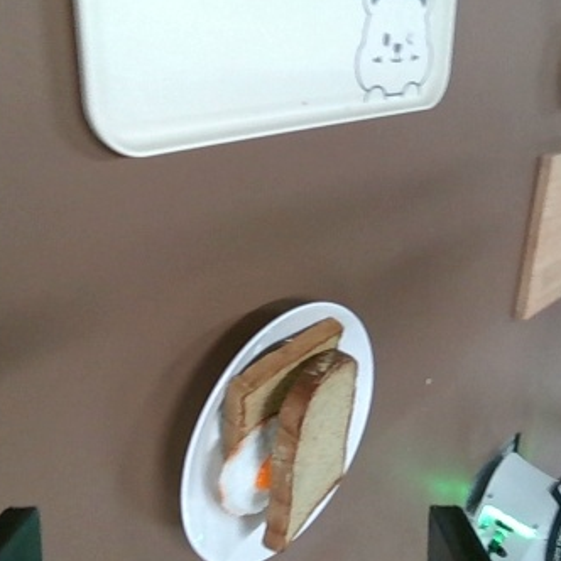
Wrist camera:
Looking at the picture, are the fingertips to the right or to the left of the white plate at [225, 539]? right
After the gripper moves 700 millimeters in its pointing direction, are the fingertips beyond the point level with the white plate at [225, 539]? Yes.
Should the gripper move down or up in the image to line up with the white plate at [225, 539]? down
